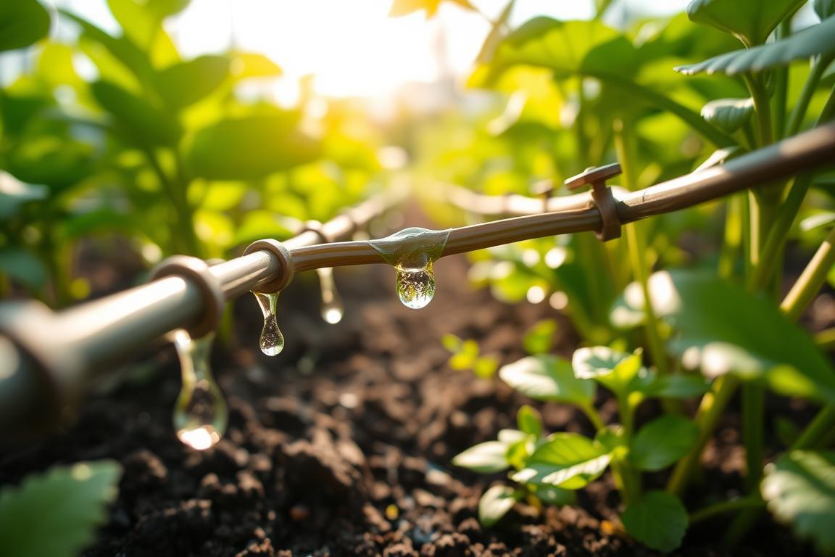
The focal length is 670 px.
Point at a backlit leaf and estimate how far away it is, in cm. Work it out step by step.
Location: (547, 380)
Edges: (501, 368), (593, 392)
Apparent span = √((593 − 501)² + (392 − 368)²) = 95 px
Actual span ≈ 3.2 cm
Distance = focal length × actual span / apparent span = 670 × 3.2 / 95 = 22.6 cm
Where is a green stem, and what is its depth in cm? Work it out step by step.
Location: (641, 255)
Edges: (615, 120), (660, 373)
Apparent span = √((660 − 615)² + (373 − 120)²) = 257 px
Actual span ≈ 10.0 cm
Distance = focal length × actual span / apparent span = 670 × 10.0 / 257 = 26.1 cm
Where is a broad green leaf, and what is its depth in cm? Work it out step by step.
Location: (591, 62)
Edges: (512, 32), (733, 141)
Apparent span = √((733 − 512)² + (141 − 32)²) = 246 px
Actual span ≈ 8.6 cm
Distance = focal length × actual span / apparent span = 670 × 8.6 / 246 = 23.4 cm
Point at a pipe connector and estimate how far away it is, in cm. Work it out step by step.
Location: (202, 283)
Edges: (175, 255), (217, 324)
Apparent span = √((217 − 175)² + (324 − 255)²) = 81 px
Actual span ≈ 1.6 cm
Distance = focal length × actual span / apparent span = 670 × 1.6 / 81 = 13.2 cm
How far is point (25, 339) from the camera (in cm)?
10.6
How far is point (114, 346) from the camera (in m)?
0.12
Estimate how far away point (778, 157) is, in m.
0.13
